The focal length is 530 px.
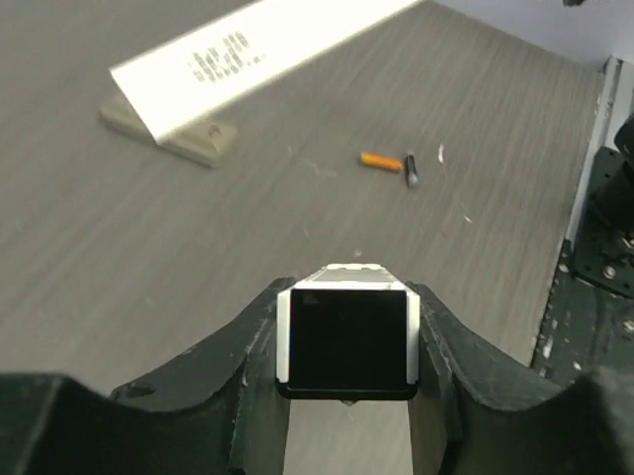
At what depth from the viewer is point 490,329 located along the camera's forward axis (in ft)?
1.511

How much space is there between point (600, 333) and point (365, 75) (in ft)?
1.259

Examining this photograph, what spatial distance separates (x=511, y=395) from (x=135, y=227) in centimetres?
44.8

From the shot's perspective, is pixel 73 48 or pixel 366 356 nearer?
pixel 366 356

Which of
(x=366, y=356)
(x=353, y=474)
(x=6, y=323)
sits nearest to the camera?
(x=366, y=356)

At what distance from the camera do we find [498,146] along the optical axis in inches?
23.32

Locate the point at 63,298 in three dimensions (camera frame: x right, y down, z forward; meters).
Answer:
(-0.198, 0.048, 0.433)

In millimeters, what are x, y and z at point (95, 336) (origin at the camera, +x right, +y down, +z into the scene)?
(-168, 76, 418)

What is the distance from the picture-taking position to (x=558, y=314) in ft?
1.558

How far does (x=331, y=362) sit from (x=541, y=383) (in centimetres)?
4.4

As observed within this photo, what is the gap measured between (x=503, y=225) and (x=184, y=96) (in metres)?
0.414

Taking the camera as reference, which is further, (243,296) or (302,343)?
(243,296)

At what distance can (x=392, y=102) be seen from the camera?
612 mm

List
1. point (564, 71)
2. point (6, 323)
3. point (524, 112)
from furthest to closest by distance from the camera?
1. point (564, 71)
2. point (524, 112)
3. point (6, 323)

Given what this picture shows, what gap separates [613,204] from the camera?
51.6cm

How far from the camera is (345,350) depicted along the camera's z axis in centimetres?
10.9

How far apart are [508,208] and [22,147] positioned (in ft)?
1.566

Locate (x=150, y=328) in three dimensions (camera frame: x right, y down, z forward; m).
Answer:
(-0.129, 0.071, 0.427)

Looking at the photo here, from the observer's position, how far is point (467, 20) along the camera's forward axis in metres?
0.732

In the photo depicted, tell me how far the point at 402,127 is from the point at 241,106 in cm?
17.9

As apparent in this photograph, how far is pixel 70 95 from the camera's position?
555 millimetres

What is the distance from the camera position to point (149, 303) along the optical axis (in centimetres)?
43.8

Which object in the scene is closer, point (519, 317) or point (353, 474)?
point (353, 474)
